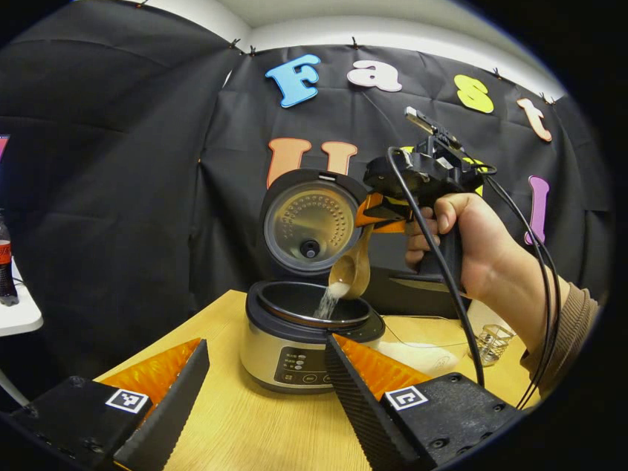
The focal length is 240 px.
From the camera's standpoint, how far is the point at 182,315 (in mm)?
772

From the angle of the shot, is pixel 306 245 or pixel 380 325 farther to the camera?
pixel 306 245

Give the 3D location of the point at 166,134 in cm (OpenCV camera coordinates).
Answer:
(-51.0, -42.9, 65.2)

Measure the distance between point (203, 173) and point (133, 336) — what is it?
75.6 cm

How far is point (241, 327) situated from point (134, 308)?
484mm

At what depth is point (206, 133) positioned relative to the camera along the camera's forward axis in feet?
2.635

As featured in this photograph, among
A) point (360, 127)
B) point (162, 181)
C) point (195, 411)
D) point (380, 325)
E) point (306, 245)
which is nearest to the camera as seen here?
point (195, 411)

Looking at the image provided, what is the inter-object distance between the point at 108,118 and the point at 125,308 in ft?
2.465

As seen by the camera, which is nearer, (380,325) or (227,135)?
(380,325)

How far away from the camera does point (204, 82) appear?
2.416 feet

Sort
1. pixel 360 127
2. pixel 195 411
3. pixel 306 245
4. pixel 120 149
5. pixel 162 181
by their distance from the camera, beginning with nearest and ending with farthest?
pixel 195 411
pixel 306 245
pixel 120 149
pixel 162 181
pixel 360 127

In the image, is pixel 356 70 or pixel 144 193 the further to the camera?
pixel 356 70

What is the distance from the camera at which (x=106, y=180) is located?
49.9 cm

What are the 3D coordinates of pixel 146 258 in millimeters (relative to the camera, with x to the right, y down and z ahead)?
(-561, 86, 649)

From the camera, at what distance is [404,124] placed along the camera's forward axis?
0.701m

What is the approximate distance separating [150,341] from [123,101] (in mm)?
1020

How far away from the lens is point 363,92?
2.428 feet

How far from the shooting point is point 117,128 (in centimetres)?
48.9

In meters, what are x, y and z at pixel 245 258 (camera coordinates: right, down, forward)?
(-0.236, 0.090, 0.790)

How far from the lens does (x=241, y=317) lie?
0.516 meters

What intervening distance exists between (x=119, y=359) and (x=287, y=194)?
90.0 cm

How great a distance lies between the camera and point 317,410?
240 mm

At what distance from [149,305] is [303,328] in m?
0.706
